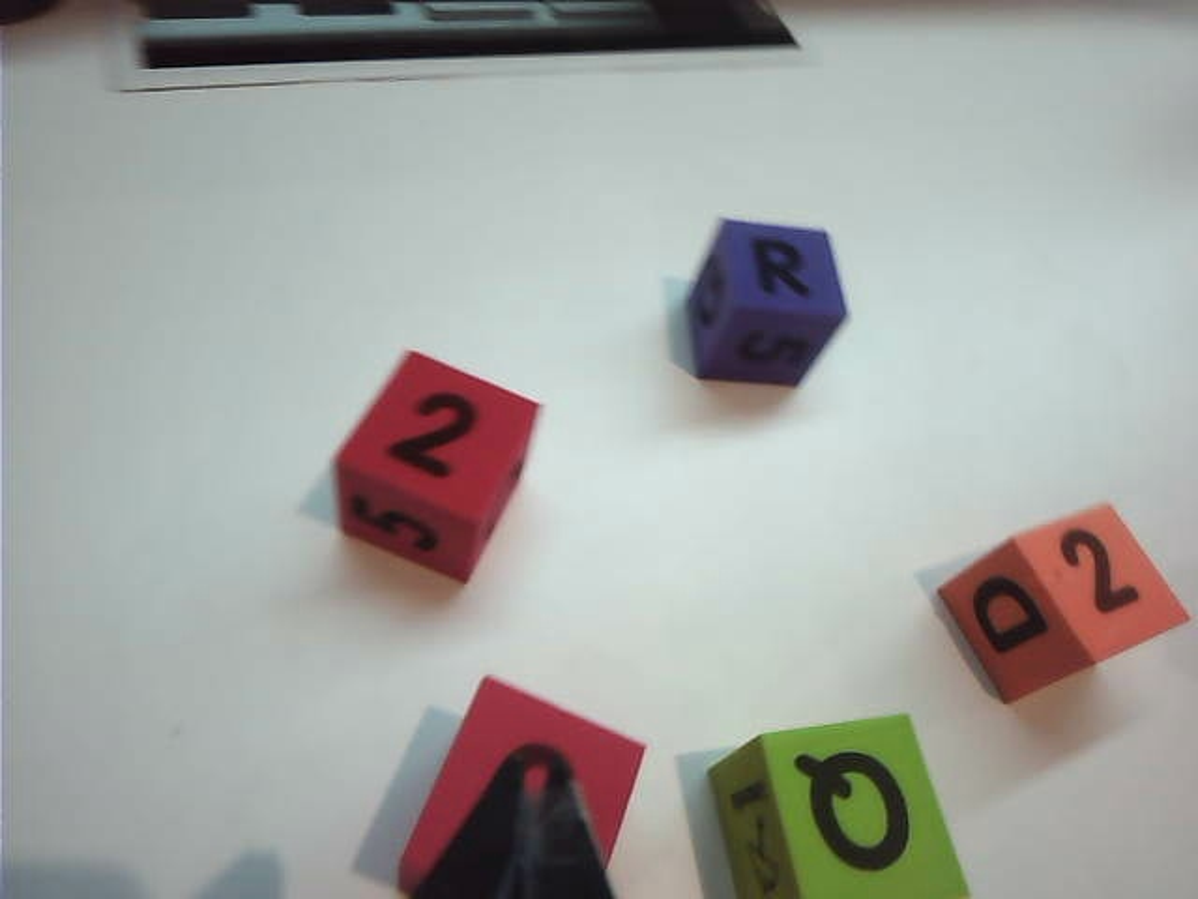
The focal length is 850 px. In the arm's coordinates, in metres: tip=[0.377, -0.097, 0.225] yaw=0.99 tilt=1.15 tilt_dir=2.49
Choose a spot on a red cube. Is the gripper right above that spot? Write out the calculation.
Red cube: pixel (431, 463)
Going straight down, the gripper lands: below the picture
Offset right in the picture ~ -0.029 m
Offset up in the picture ~ 0.132 m
Picture right, in the arm's axes = (cos(yaw), sin(yaw)) = (cos(0.99), sin(0.99)) = (0.549, 0.836)
Picture up, in the arm's axes = (-sin(yaw), cos(yaw)) = (-0.836, 0.549)
Move = offset right * picture right + offset up * picture up = -0.029 * (0.549, 0.836) + 0.132 * (-0.836, 0.549) = (-0.126, 0.048) m
Goal = tip + move = (0.377, -0.097) + (-0.126, 0.048) = (0.251, -0.049) m
Length of the move = sqrt((-0.126)**2 + 0.048**2) = 0.135 m
Lined up (within 0.02 m)? 0.135 >= 0.02, so no
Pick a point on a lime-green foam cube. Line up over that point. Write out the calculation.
Lime-green foam cube: pixel (830, 810)
Going straight down, the gripper lands: below the picture
Offset right in the picture ~ 0.095 m
Offset up in the picture ~ 0.037 m
Picture right, in the arm's axes = (cos(yaw), sin(yaw)) = (cos(0.99), sin(0.99)) = (0.549, 0.836)
Picture up, in the arm's axes = (-sin(yaw), cos(yaw)) = (-0.836, 0.549)
Move = offset right * picture right + offset up * picture up = 0.095 * (0.549, 0.836) + 0.037 * (-0.836, 0.549) = (0.021, 0.100) m
Goal = tip + move = (0.377, -0.097) + (0.021, 0.100) = (0.398, 0.003) m
Length of the move = sqrt(0.021**2 + 0.100**2) = 0.102 m
Lined up before moving (within 0.02 m)? 0.102 >= 0.02, so no
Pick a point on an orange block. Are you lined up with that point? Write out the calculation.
Orange block: pixel (1071, 590)
Going straight down, the gripper lands: below the picture
Offset right in the picture ~ 0.194 m
Offset up in the picture ~ 0.116 m
Picture right, in the arm's axes = (cos(yaw), sin(yaw)) = (cos(0.99), sin(0.99)) = (0.549, 0.836)
Picture up, in the arm's axes = (-sin(yaw), cos(yaw)) = (-0.836, 0.549)
Move = offset right * picture right + offset up * picture up = 0.194 * (0.549, 0.836) + 0.116 * (-0.836, 0.549) = (0.010, 0.226) m
Goal = tip + move = (0.377, -0.097) + (0.010, 0.226) = (0.387, 0.129) m
Length of the move = sqrt(0.010**2 + 0.226**2) = 0.226 m
Lined up (within 0.02 m)? 0.226 >= 0.02, so no
